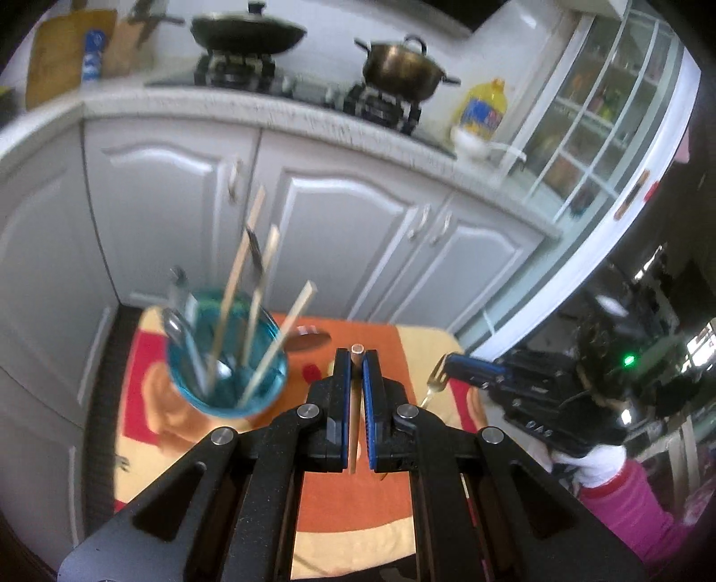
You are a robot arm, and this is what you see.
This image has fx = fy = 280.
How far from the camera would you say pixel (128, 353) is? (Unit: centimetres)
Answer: The depth is 67.3 centimetres.
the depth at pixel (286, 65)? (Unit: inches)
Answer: Roughly 28.3 inches.
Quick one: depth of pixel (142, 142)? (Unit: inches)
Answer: Looks like 15.0 inches.
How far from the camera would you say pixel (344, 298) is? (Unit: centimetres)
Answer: 86.3 centimetres.
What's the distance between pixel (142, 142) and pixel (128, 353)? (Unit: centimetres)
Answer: About 66.4 centimetres.
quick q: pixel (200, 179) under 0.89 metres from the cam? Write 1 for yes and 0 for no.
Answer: 1
